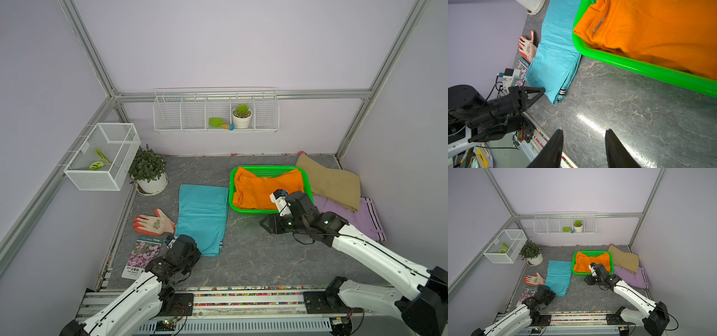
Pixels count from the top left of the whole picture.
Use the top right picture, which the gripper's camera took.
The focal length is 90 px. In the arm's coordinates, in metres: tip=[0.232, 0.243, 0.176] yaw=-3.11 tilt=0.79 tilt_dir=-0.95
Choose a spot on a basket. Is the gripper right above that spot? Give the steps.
Basket: pixel (637, 68)
Where the gripper would land: (614, 115)
Offset right in the image ≈ 0.056 m
Offset up in the image ≈ 0.081 m
Image right, in the arm's axes = (cos(yaw), sin(yaw)) = (cos(-3.11), sin(-3.11)) = (-1.000, -0.032)
Image up, in the arm's axes = (-sin(yaw), cos(yaw)) = (0.032, -1.000)
Move = offset right * image right + offset up * image up = 0.056 * (-1.000, -0.032) + 0.081 * (0.032, -1.000) = (-0.053, -0.083) m
Target = tip + move = (0.232, 0.243) + (-0.053, -0.083) = (0.179, 0.160) m
Length of the move = sqrt((-0.053)^2 + (-0.083)^2) = 0.098 m
Lined up (within 0.02 m)? 0.098 >= 0.02, so no
